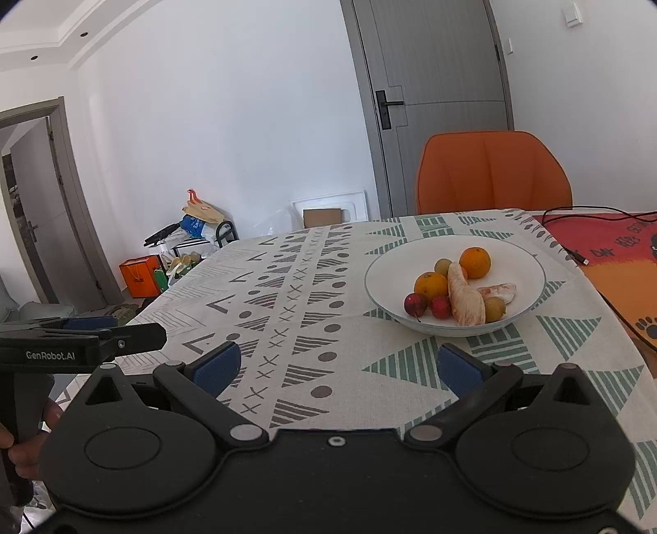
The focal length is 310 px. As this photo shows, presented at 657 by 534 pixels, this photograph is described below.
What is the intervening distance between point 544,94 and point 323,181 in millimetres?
1359

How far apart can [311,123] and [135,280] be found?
197.3cm

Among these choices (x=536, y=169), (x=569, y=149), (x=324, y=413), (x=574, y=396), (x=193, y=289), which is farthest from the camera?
(x=569, y=149)

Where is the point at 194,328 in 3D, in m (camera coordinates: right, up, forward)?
(-0.197, -0.079, 0.386)

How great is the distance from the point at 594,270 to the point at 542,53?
121.8cm

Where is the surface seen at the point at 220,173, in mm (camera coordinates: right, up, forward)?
(-787, 662, 1892)

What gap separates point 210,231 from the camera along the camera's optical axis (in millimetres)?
1855

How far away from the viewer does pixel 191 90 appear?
1.64m

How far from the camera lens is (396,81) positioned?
147.3 centimetres

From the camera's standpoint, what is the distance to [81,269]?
216.5 cm

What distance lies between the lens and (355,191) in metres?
1.82

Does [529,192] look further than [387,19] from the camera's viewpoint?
No

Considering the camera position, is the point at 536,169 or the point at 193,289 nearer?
the point at 193,289

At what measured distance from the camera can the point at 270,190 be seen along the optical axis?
6.247ft

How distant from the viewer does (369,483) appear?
43 mm

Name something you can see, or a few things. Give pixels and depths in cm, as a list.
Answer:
- white bowl (386, 263): 38.3 cm
- orange chair (493, 172): 78.6 cm

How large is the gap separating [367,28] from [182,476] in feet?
6.36

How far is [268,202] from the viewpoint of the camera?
6.376 ft
